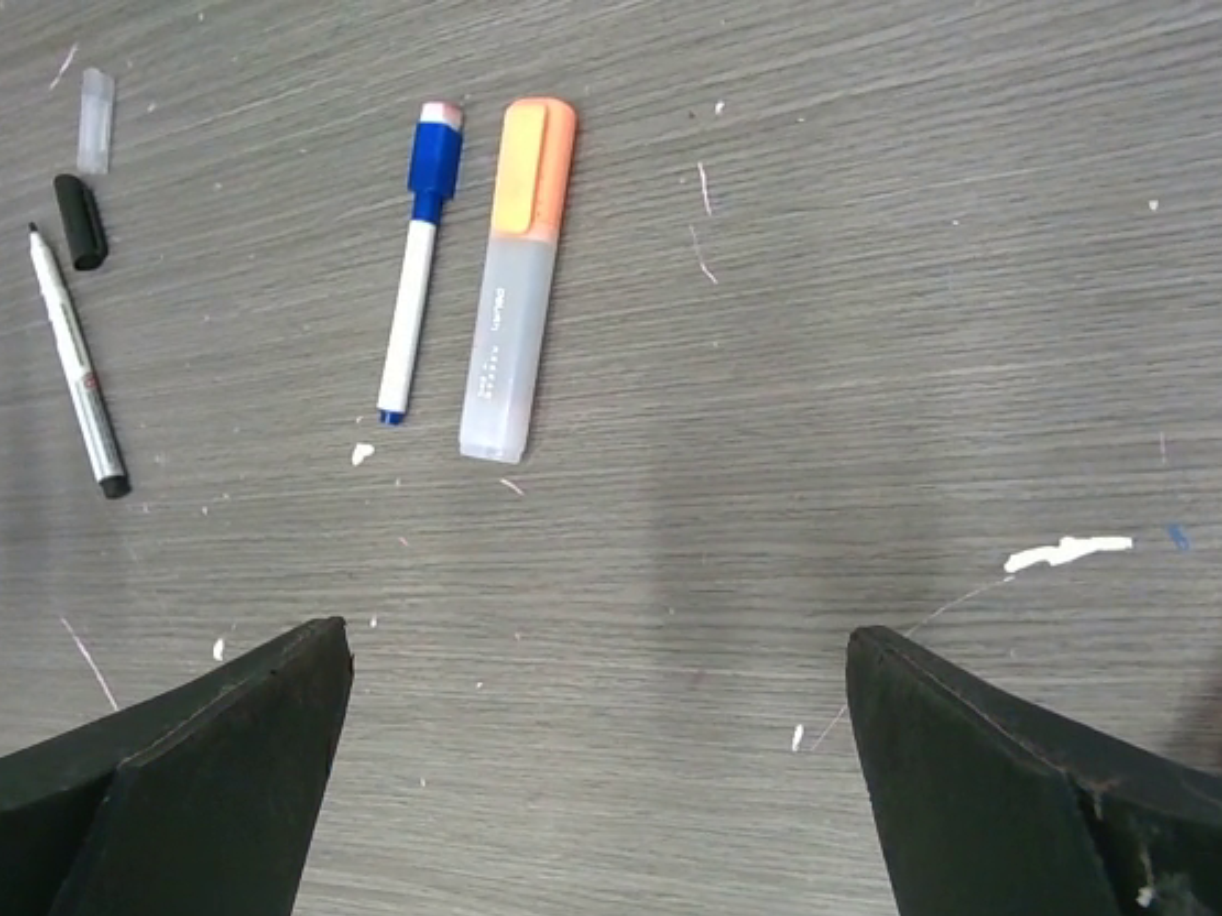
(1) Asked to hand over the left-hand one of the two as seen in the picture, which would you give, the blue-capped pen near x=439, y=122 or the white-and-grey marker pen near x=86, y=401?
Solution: the white-and-grey marker pen
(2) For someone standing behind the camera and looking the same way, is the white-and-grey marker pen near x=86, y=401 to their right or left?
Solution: left
